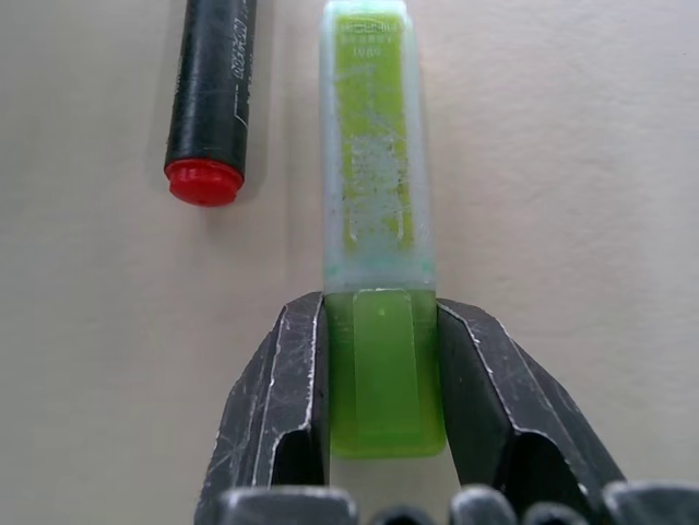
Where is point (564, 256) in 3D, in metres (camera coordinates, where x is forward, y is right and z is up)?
(0.112, 0.058, 0.002)

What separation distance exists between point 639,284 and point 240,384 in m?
0.104

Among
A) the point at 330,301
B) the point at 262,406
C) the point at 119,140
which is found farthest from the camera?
the point at 119,140

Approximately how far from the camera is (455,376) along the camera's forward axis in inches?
3.04

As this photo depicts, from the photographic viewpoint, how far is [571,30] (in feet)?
0.429

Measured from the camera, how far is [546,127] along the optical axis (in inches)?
4.80

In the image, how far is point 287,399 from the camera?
62 millimetres

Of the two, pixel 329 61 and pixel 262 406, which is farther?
pixel 329 61

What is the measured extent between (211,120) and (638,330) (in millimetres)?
120

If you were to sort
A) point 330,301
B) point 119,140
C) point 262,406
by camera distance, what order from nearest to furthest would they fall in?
1. point 262,406
2. point 330,301
3. point 119,140

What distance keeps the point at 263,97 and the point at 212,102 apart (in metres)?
0.019

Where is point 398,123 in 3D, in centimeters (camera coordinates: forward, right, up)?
(9.6, 1.2, 3.1)

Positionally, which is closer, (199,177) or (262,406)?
(262,406)

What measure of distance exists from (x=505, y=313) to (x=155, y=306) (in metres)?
0.089

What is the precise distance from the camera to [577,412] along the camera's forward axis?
0.061m

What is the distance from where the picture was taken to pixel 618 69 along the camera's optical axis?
0.420 feet

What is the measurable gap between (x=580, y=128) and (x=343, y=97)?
0.238ft

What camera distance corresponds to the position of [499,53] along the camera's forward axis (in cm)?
12.7

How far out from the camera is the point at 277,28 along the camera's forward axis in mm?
129

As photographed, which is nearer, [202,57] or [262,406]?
[262,406]

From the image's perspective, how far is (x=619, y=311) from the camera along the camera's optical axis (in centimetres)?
10.9

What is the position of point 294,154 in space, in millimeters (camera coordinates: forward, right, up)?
(120, -14, 30)

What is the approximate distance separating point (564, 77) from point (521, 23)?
0.022 metres
